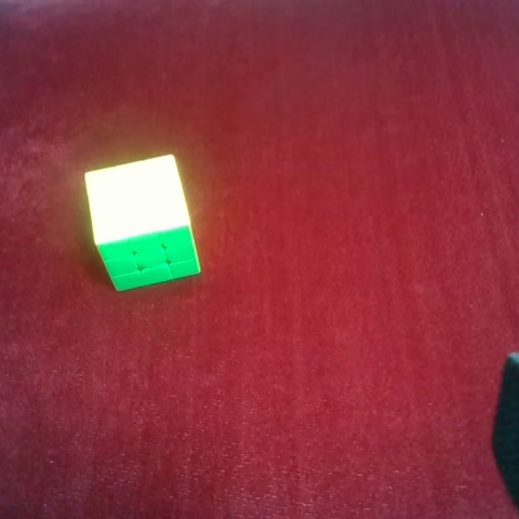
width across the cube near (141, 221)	5cm.
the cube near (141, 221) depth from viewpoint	38cm.
